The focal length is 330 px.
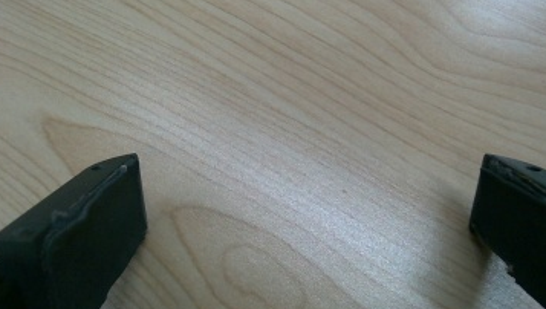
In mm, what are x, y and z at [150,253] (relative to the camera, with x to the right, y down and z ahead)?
(-34, 27, 94)

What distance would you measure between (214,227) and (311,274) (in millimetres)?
30

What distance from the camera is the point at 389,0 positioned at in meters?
0.14

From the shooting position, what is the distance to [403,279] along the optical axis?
0.296 ft

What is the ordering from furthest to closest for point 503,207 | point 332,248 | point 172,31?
1. point 172,31
2. point 332,248
3. point 503,207

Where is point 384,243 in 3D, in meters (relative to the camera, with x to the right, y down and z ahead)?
(0.032, 0.025, 0.094)

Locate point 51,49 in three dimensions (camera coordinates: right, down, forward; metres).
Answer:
(-0.085, -0.040, 0.126)

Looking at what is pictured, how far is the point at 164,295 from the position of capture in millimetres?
89

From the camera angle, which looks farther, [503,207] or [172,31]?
[172,31]

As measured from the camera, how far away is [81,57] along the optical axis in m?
0.12

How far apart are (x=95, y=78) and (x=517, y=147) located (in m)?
0.15

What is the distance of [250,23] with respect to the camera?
0.428 ft

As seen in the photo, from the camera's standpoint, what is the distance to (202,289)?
90 mm

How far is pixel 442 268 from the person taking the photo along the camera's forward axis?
0.09 m

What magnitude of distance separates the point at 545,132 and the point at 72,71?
16.7 centimetres

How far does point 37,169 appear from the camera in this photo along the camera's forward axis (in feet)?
0.34

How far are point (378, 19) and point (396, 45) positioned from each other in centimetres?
1.5

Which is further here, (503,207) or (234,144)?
(234,144)

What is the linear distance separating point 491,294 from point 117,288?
0.329ft

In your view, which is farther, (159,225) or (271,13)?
(271,13)

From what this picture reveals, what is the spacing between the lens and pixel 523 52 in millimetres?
123

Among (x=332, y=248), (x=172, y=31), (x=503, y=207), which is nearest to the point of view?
(x=503, y=207)

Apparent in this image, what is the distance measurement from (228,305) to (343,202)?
4.3 centimetres
